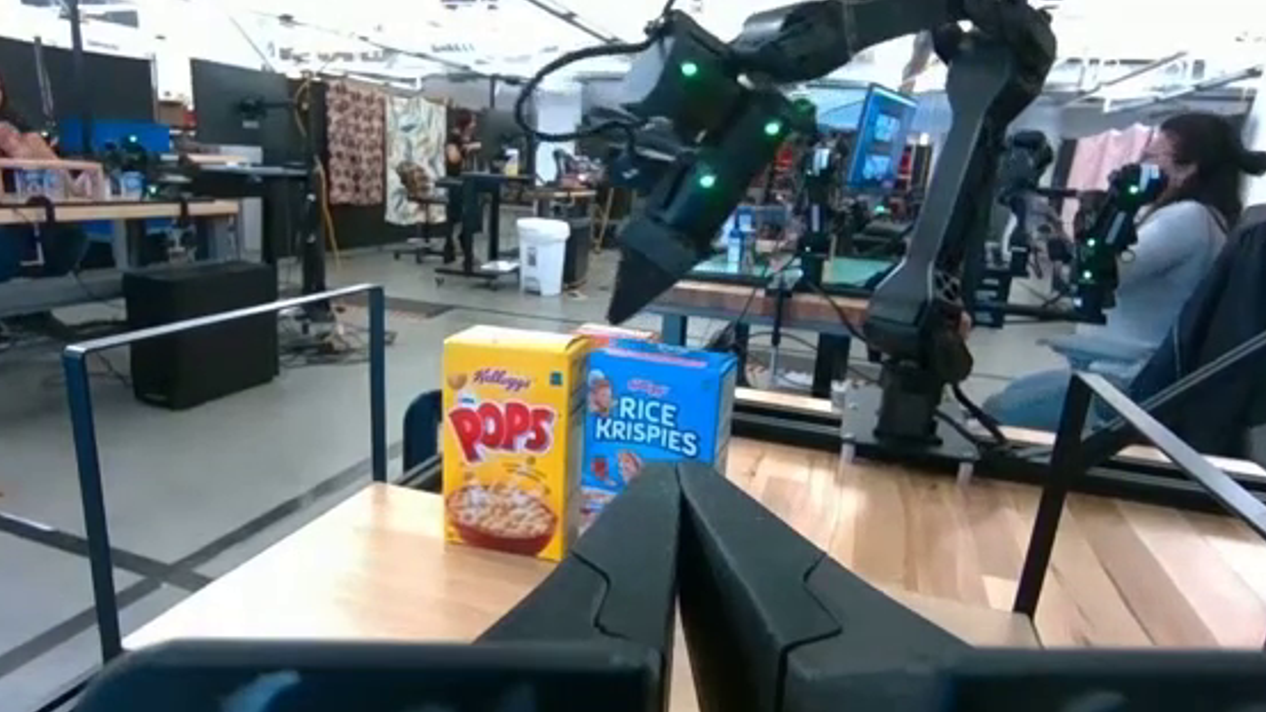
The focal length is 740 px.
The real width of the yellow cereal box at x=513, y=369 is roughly 77 millimeters.
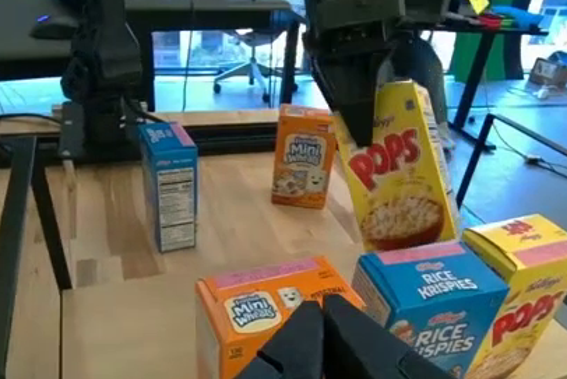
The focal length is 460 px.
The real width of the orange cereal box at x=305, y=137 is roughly 71 millimeters.
